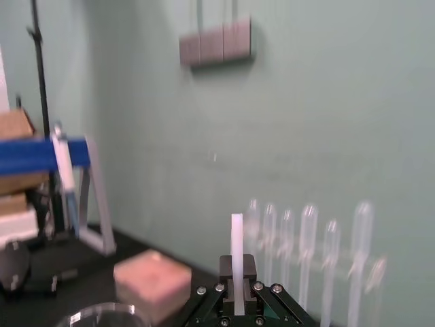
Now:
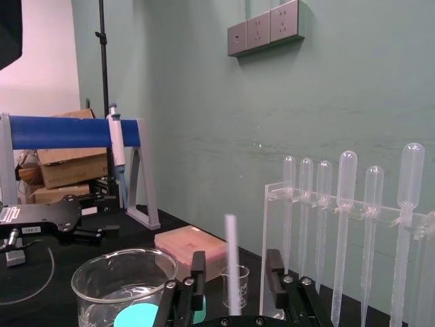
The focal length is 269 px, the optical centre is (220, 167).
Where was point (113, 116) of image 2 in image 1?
[59, 139]
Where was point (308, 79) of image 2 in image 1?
[261, 97]
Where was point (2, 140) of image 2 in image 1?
out of view
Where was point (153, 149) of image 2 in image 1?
[101, 156]
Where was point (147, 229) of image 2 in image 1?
[101, 257]
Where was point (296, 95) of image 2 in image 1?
[249, 111]
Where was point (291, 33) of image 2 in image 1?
[244, 53]
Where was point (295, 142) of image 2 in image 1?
[249, 157]
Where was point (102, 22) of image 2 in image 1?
[35, 21]
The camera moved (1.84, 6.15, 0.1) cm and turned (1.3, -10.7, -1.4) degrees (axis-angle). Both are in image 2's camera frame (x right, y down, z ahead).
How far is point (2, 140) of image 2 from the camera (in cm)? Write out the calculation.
Match in image 1: out of view, so can't triangulate
Depth ≈ 48.5 cm
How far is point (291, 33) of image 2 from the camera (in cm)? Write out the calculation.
Match in image 1: (244, 53)
Lens distortion: small
With the camera's turn undone = (244, 53) rotated by (-1.3, 10.7, 1.4) degrees = (298, 57)
Parallax in y = 57 - 33 = 24 px
Pixels from centre = 57 - 167 = -110 px
Depth = (focal length * move down - pixels from centre * move ahead) / parallax = (269 * 6.15 - (-110) * 0.1) / 24 = (1654.35 - (-11)) / 24 = 1665.35 / 24 = 69.4 cm
